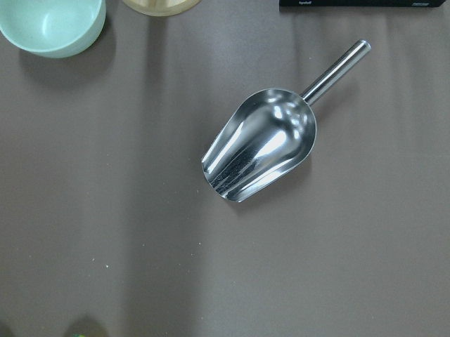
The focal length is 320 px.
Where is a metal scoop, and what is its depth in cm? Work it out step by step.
Location: (268, 137)
Edge pixels: (215, 189), (364, 40)
Span in the image = √((364 − 215)² + (189 − 40)²) = 211 px
True span ≈ 23.8 cm
Depth = focal length × true span / span in the image = 320 × 23.8 / 211 = 36.1 cm
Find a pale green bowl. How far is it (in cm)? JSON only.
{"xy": [49, 28], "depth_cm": 43.6}
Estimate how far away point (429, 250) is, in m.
0.380
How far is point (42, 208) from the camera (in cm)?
41.4
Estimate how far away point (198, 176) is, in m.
0.408
